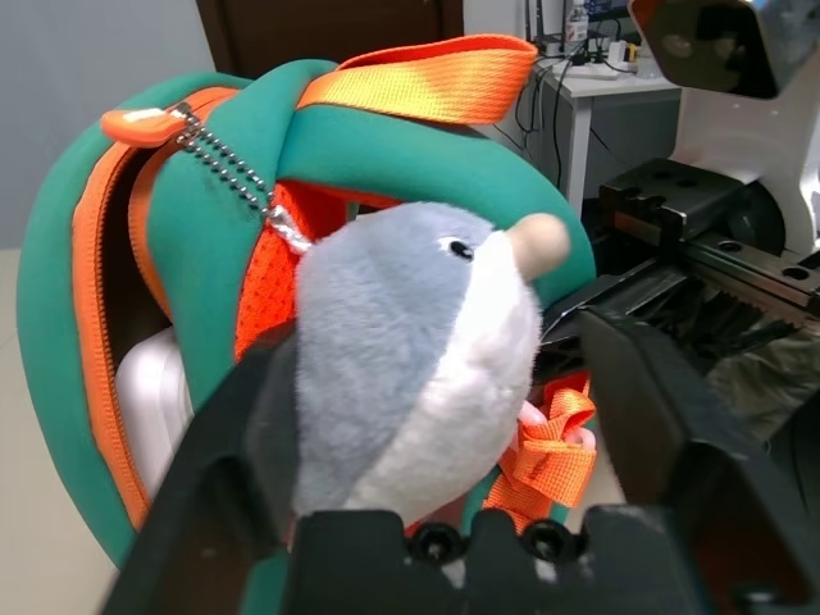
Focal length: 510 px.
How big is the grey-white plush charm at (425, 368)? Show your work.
True span ≈ 7.6 cm
Edges: (414, 521), (437, 204)
Span in pixels = sqrt((437 - 414)^2 + (521 - 204)^2) = 318 px
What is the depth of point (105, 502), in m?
0.151
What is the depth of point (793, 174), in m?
0.172
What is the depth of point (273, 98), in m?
0.149
